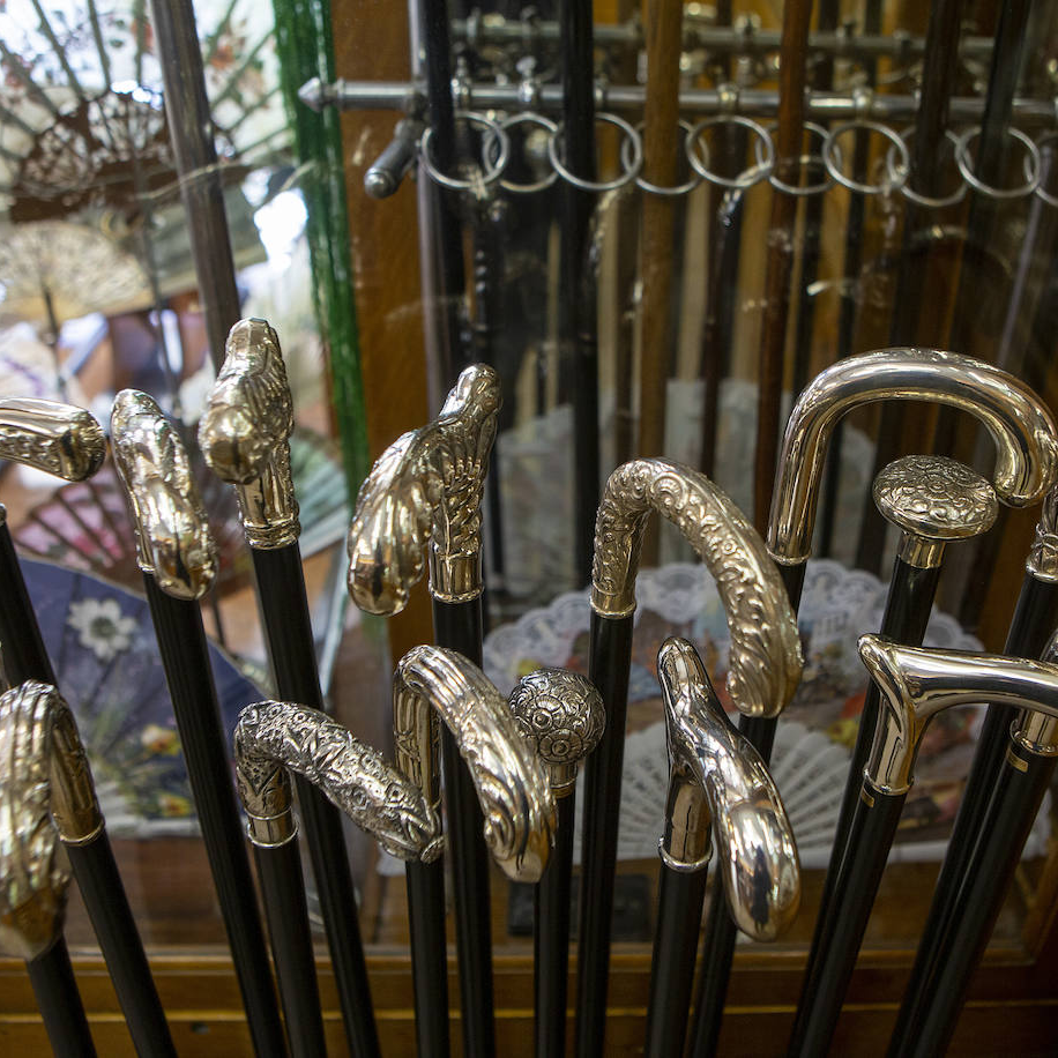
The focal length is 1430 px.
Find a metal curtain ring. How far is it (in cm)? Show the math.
Position in the image: (625, 156)
Edges: (549, 162), (641, 151)
Apparent size = √((641 - 549)² + (162 - 151)²) = 93 px
True size ≈ 5.7 cm
Distance = focal length × true size / apparent size = 1430 × 5.7 / 93 = 87.6 cm
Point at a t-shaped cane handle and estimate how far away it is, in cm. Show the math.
Position in the image: (723, 803)
Edges: (667, 641), (774, 936)
Apparent size = √((774 - 667)² + (936 - 641)²) = 314 px
True size ≈ 12.2 cm
Distance = focal length × true size / apparent size = 1430 × 12.2 / 314 = 55.6 cm
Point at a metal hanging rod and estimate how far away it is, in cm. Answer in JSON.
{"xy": [707, 103], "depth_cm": 85.4}
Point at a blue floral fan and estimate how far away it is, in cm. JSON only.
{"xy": [81, 665], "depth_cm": 94.0}
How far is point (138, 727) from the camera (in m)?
0.961
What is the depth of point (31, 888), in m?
0.544
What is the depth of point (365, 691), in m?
1.065
